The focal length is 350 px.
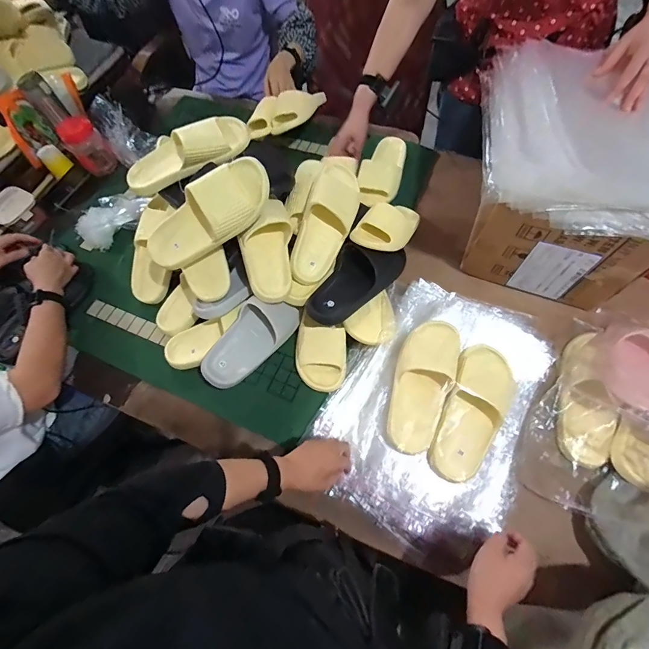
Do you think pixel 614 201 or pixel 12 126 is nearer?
pixel 614 201

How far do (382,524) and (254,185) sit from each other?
0.638 meters

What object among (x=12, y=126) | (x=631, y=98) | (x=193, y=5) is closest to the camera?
(x=631, y=98)

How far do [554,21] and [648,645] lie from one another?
1039mm

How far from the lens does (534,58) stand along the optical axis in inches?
24.35

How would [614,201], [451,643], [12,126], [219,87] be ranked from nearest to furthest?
[451,643]
[614,201]
[12,126]
[219,87]

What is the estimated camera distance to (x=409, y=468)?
0.617m

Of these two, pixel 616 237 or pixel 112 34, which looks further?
pixel 112 34

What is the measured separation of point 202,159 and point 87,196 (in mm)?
515

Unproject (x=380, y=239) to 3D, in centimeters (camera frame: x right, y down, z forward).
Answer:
(11.4, -17.4, 72.4)

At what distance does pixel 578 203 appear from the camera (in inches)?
21.54

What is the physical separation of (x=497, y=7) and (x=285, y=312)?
0.785 metres

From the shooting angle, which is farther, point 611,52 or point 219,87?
point 219,87

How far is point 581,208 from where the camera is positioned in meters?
0.550

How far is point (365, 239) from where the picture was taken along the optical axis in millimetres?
726

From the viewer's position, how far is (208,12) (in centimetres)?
101.4

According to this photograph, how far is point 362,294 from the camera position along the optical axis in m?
0.698

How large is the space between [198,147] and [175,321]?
36.2 centimetres

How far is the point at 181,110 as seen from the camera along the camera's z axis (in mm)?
1104

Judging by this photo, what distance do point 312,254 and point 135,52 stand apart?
1.083 meters

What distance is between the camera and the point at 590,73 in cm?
63.8

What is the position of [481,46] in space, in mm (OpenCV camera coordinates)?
(362, -639, 816)

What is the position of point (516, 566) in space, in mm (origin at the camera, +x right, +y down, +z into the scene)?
(252, 318, 466)
